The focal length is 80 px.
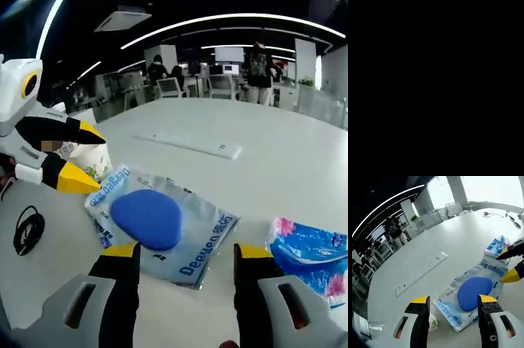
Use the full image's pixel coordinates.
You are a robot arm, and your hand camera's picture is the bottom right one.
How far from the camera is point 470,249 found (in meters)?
0.309

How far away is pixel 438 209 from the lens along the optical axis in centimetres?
325.0

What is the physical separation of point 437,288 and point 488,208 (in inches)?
66.39

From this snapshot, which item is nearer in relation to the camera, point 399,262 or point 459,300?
point 459,300

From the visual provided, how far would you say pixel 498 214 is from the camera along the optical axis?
1.947 ft

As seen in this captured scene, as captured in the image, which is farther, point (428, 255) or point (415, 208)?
point (415, 208)

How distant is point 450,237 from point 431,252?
0.528ft

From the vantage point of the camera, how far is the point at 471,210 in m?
1.468

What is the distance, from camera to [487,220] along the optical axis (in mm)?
511

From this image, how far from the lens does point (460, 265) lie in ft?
0.880

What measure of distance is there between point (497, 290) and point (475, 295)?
0.214ft

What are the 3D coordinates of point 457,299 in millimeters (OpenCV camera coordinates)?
(46, 96, 174)

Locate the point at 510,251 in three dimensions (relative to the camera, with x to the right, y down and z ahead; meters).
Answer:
(0.181, -0.031, 0.124)

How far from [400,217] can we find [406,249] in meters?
5.235

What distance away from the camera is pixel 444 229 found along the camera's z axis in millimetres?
620

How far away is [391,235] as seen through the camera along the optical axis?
6.557 ft

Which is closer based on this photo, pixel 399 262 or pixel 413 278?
pixel 413 278
